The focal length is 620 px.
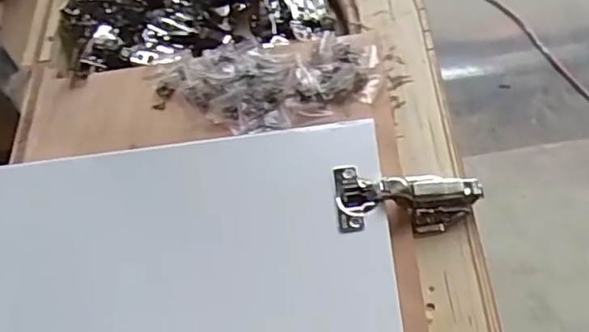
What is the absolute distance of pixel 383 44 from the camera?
648 mm

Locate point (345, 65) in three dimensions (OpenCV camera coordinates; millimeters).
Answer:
(51, -100, 613)

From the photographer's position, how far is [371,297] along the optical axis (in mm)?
769

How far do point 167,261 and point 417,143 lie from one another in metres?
0.340

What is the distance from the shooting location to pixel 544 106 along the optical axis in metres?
1.584

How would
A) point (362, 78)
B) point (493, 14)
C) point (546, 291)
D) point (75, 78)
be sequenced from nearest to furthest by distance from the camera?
point (362, 78)
point (75, 78)
point (546, 291)
point (493, 14)

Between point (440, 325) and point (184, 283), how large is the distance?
0.363 meters

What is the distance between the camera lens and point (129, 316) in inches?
29.28

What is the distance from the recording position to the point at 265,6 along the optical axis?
29.20 inches

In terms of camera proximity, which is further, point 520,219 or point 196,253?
point 520,219

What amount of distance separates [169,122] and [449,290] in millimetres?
319

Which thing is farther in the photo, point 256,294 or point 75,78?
point 256,294

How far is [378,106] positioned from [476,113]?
3.572 ft

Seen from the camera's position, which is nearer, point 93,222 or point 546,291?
point 93,222

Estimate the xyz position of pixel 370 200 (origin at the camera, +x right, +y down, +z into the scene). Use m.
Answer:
(0.065, 0.029, 0.524)

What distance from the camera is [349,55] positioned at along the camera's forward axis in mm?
624

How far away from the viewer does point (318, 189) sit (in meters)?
0.717

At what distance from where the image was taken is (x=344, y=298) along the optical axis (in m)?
0.769

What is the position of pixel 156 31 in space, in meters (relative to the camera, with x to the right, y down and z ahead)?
(-0.158, -0.154, 0.704)

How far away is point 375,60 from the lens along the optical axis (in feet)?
2.049

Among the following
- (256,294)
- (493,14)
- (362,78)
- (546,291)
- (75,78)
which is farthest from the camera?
(493,14)

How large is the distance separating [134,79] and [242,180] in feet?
0.533

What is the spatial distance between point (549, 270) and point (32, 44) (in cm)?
112.8
